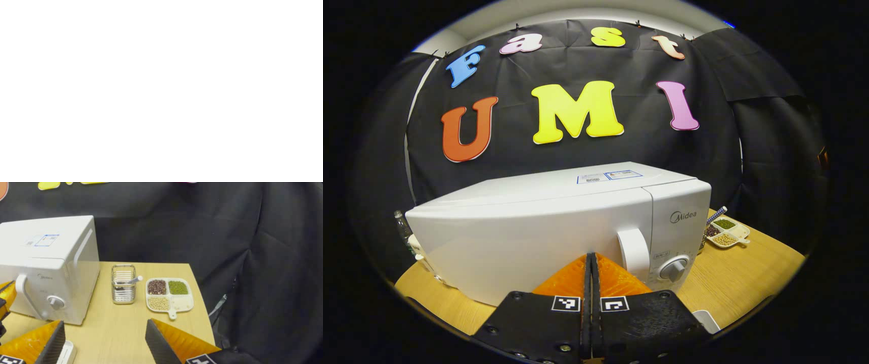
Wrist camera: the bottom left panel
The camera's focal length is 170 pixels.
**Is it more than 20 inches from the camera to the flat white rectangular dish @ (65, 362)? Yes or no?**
No

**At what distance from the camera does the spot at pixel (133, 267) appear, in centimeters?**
Its depth is about 54.1 centimeters.

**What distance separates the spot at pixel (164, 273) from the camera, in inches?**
Around 26.6 inches.

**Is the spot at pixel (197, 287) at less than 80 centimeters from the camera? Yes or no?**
Yes

